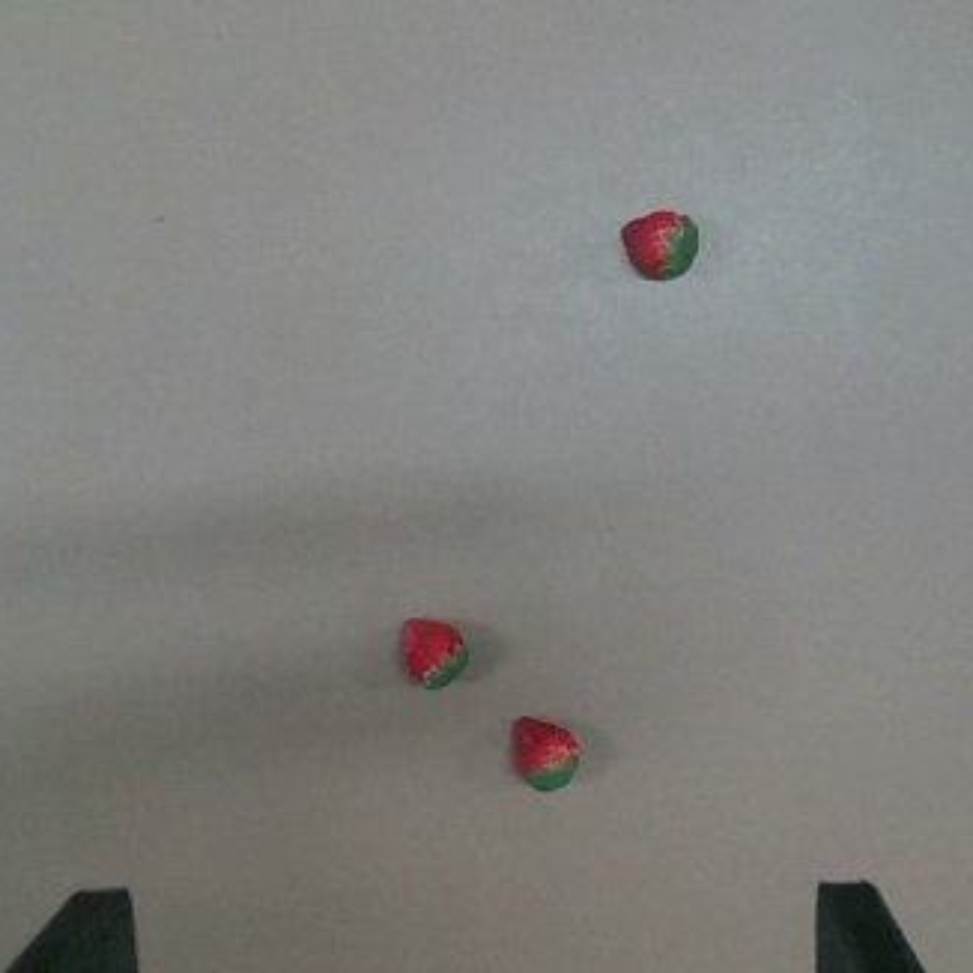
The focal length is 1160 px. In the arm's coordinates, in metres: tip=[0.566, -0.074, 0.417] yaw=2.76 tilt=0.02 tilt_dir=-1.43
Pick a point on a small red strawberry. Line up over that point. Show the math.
Small red strawberry: pixel (431, 643)
Spot straight below the gripper: (535, 521)
Error right in the image: about -0.052 m
Error up in the image: about -0.056 m
Image right, in the arm's axes = (cos(yaw), sin(yaw)) = (cos(2.76), sin(2.76)) = (-0.928, 0.372)
Image up, in the arm's axes = (-sin(yaw), cos(yaw)) = (-0.372, -0.928)
Move = error right * image right + error up * image up = -0.052 * (-0.928, 0.372) + (-0.056) * (-0.372, -0.928) = (0.069, 0.033) m
Target = tip + move = (0.566, -0.074) + (0.069, 0.033) = (0.635, -0.041) m
Distance to move = sqrt(0.069^2 + 0.033^2) = 0.076 m
Lined up already (within 0.02 m)? 0.076 >= 0.02, so no
